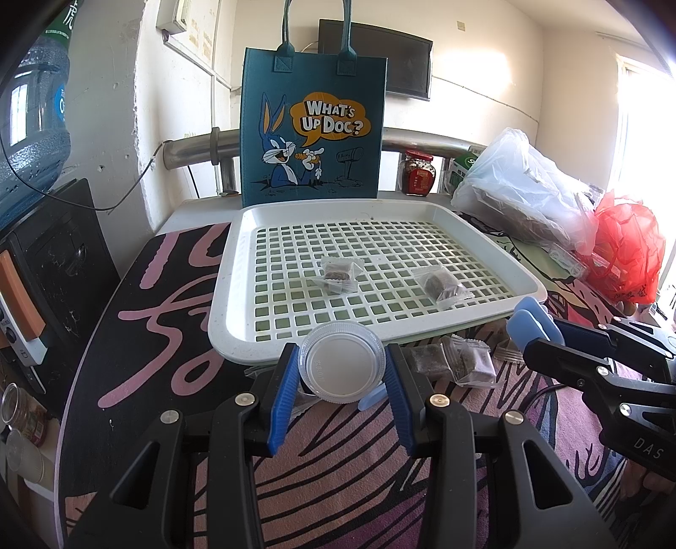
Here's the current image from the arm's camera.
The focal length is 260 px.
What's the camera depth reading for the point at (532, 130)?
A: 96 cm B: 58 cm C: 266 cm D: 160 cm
D
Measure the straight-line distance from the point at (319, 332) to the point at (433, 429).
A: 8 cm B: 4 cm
A
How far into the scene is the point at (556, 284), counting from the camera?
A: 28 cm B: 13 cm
A
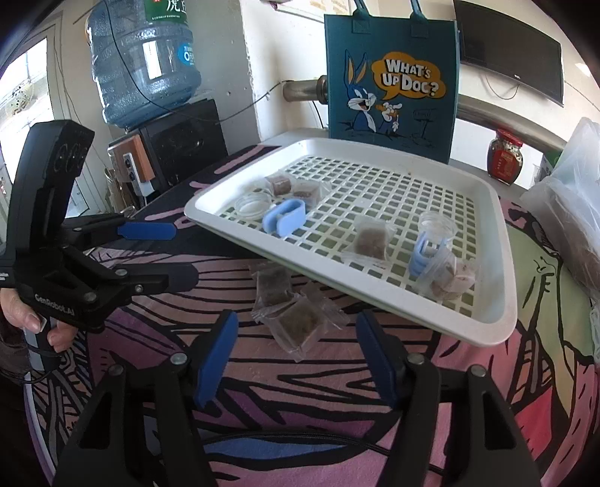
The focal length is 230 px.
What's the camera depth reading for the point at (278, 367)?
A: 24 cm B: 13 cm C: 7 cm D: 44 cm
B
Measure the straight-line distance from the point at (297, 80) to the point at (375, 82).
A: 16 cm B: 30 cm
B
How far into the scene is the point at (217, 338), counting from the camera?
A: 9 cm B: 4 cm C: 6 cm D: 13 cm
A
